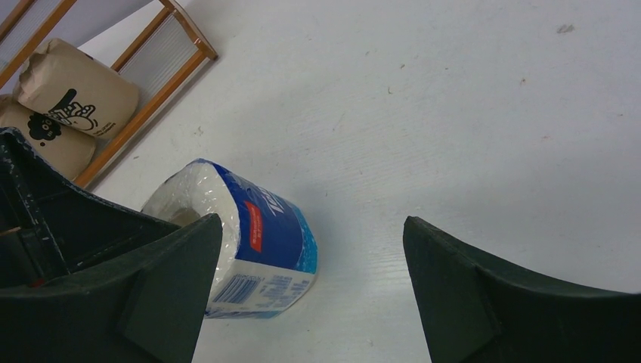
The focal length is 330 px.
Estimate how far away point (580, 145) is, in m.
0.229
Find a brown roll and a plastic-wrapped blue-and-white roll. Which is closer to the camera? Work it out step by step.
Brown roll: at (69, 87), depth ~ 41.3 cm
Plastic-wrapped blue-and-white roll: at (265, 268), depth ~ 22.1 cm
Depths: 22.1 < 41.3
Closer: plastic-wrapped blue-and-white roll
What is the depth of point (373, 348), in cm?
24.9
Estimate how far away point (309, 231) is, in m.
0.288
